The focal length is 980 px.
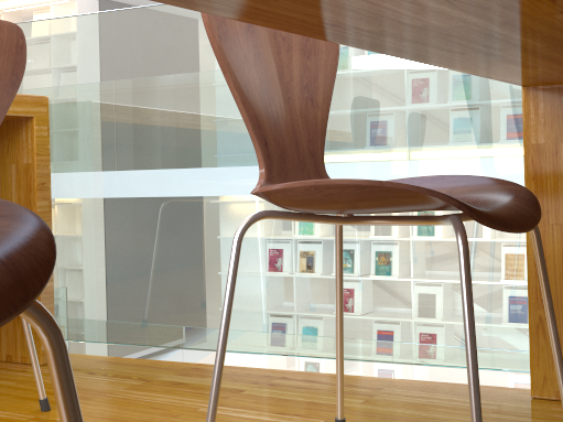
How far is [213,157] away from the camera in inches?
82.9

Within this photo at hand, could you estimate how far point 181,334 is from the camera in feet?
7.09

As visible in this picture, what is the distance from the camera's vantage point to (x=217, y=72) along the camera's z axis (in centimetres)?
209

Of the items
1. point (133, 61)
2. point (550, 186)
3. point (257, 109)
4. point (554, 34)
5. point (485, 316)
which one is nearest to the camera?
point (554, 34)

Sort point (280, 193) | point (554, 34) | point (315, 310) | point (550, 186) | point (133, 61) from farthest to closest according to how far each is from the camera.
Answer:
point (133, 61) → point (315, 310) → point (550, 186) → point (280, 193) → point (554, 34)

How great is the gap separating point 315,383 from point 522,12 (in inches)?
45.0

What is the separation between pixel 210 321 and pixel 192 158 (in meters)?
0.36

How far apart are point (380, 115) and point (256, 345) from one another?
1.81 ft

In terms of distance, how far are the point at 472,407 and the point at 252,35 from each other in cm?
57

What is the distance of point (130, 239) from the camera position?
220 centimetres

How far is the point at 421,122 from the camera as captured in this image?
1918 mm

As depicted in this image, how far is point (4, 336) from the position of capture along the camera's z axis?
2.21m

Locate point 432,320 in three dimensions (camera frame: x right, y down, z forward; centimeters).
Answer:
(29, 21, 193)

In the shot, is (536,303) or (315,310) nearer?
(536,303)

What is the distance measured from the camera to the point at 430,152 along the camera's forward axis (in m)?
1.91

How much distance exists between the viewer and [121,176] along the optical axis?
220 cm

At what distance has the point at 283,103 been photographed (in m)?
1.37

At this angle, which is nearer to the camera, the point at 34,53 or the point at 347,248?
the point at 347,248

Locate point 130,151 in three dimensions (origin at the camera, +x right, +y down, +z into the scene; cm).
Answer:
(-34, -13, 219)

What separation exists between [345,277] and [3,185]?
81cm

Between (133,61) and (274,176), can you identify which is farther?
(133,61)

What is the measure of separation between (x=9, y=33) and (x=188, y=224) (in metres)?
0.64

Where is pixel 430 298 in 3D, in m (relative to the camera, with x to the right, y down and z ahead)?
(0.29, 0.17, 1.93)
